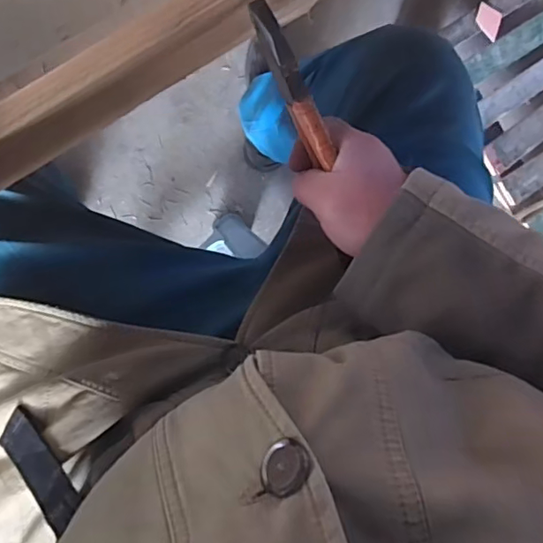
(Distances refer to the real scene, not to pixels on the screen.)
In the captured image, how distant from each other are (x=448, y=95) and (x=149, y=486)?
18.35 inches

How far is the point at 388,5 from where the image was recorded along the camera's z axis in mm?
1078

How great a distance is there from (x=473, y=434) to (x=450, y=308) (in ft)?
0.308

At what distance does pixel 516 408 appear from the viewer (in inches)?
10.62

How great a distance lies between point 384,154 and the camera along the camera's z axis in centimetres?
38.4

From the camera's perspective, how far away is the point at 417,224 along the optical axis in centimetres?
35.0

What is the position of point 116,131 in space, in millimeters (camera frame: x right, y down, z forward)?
(-292, -268, 962)

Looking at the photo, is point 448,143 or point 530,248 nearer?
point 530,248

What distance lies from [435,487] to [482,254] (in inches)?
6.22

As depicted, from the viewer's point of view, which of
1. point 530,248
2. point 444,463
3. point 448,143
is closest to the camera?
point 444,463

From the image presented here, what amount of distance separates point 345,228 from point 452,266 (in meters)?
0.069

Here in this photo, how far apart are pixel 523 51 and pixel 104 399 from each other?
101.4 cm

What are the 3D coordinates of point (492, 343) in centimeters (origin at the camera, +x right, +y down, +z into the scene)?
(12.7, 3.6, 33.4)

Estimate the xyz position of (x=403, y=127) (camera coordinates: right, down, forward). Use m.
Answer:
(0.129, -0.146, 0.523)

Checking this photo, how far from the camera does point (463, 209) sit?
35.4cm

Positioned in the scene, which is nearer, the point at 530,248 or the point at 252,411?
the point at 252,411

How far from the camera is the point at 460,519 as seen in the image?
0.743 feet

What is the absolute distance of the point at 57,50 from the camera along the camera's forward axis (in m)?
0.344

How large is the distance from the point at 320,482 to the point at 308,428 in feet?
0.081

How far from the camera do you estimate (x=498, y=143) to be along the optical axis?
1021 mm

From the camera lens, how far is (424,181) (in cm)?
36.8

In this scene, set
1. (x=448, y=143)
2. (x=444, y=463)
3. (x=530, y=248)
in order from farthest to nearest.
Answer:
1. (x=448, y=143)
2. (x=530, y=248)
3. (x=444, y=463)
